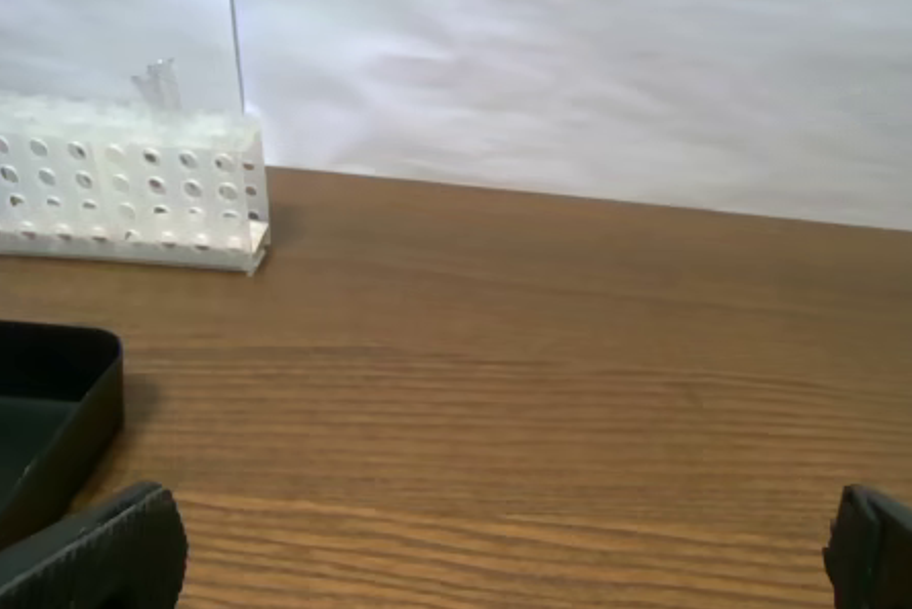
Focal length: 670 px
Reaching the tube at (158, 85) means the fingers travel 22.3 cm to the left, 0.5 cm up and 36.2 cm forward.
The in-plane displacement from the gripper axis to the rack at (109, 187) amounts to 25.9 cm to the left and 5.4 cm down.
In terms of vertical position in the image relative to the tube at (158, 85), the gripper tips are further down.
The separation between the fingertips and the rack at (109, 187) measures 43.1 cm.
